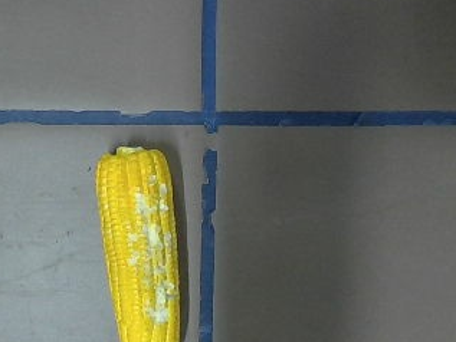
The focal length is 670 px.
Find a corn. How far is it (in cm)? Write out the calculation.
Location: (133, 177)
Edge pixels: (108, 278), (177, 272)
Apparent size = sqrt((177 - 108)^2 + (278 - 272)^2) = 69 px
Physical size ≈ 4.8 cm
Depth = focal length * physical size / apparent size = 670 * 4.8 / 69 = 46.6 cm
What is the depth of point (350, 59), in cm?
45.6
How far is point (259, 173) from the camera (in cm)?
47.5
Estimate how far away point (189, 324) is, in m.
0.498
